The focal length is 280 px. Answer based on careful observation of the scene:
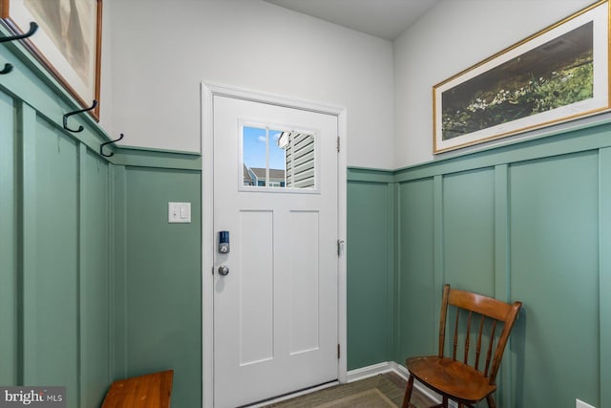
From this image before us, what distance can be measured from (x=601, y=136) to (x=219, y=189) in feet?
6.10

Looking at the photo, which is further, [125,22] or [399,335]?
[399,335]

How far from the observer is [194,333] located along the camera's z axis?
1.65 m

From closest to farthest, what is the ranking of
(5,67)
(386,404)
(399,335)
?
(5,67)
(386,404)
(399,335)

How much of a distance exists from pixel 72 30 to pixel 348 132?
1.64m

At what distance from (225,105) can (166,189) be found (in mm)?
638

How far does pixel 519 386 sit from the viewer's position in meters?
1.40

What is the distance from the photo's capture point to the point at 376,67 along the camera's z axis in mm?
2242

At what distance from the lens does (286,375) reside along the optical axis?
189cm

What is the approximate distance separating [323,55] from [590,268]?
1.96m

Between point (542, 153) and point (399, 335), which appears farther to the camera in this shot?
point (399, 335)

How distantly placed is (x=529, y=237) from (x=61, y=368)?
200 cm

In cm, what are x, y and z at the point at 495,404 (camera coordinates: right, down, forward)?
(96, 102, 140)

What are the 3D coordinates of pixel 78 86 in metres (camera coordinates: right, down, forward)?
(-0.83, -0.43, 1.00)

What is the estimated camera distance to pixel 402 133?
2.21 meters

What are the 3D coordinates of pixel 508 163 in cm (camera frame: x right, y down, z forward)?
(107, -21, 146)

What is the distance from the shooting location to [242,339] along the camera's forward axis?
1.77 meters

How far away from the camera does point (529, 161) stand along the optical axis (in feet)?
4.52

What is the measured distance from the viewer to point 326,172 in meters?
2.03

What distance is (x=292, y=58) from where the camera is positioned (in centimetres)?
195

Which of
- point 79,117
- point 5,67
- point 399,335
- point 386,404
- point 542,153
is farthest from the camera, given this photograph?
point 399,335

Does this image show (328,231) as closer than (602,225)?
No

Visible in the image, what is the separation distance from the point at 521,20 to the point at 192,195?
79.8 inches
